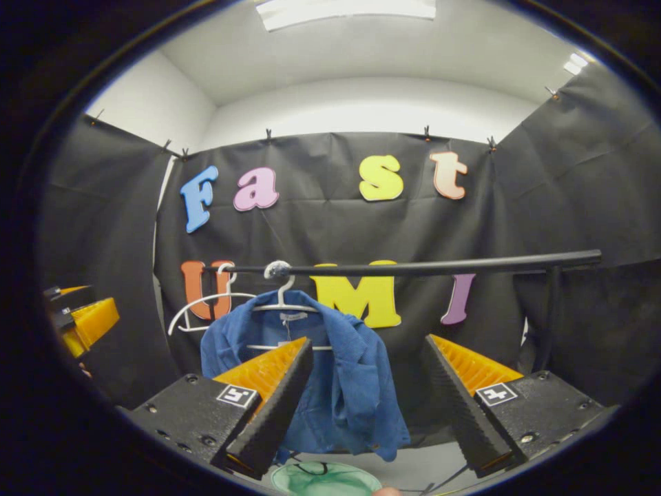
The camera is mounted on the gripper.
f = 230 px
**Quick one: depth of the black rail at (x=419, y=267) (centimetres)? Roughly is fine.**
approx. 24 centimetres

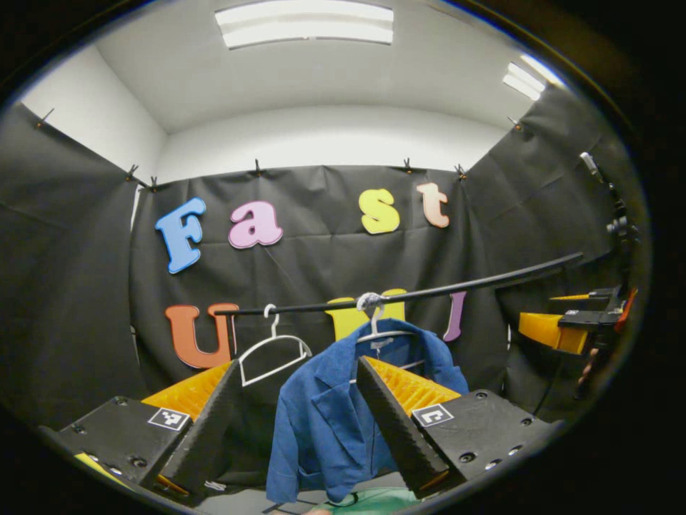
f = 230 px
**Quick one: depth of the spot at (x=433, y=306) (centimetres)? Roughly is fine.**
approx. 87 centimetres

